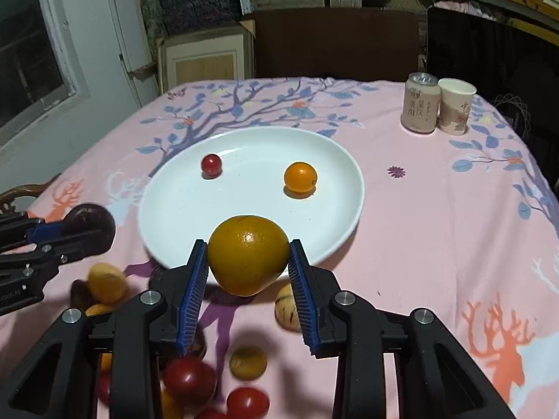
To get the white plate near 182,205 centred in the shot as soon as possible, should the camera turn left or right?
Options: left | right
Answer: left
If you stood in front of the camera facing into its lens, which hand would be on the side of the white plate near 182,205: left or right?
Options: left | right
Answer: right
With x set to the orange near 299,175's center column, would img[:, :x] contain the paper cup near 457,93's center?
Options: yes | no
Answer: no
